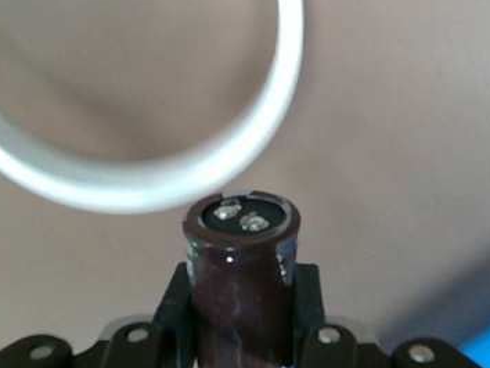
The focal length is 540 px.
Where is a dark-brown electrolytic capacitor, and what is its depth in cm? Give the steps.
Position in the image: (240, 233)
Edge pixels: (197, 314), (291, 314)
Span in the image = 291 - 197 = 94 px
Actual span ≈ 2.3 cm
Depth = focal length · actual span / span in the image = 540 · 2.3 / 94 = 13.2 cm
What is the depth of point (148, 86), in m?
0.240
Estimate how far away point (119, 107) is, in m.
0.244
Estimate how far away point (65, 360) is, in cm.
11.1
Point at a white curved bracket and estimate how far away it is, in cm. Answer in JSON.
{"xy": [64, 177], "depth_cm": 24.0}
